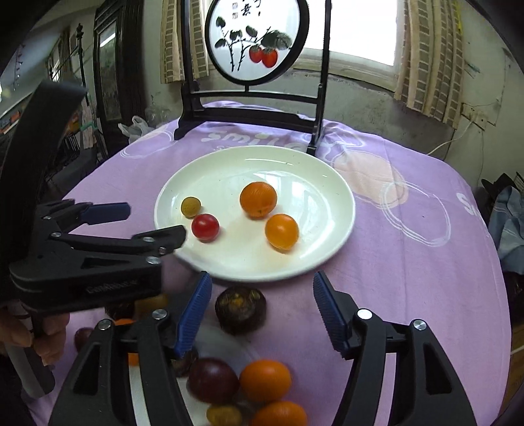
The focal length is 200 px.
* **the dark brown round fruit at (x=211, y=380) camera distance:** 107 mm
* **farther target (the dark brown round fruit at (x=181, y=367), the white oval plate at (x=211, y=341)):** The white oval plate
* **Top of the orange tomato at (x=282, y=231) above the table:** 36 mm
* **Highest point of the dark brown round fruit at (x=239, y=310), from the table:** 24 mm
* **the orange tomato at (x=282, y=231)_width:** 36 mm
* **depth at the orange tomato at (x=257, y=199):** 230 mm
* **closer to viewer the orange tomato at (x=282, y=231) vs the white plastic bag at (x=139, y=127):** The orange tomato
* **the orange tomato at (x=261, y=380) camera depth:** 111 mm
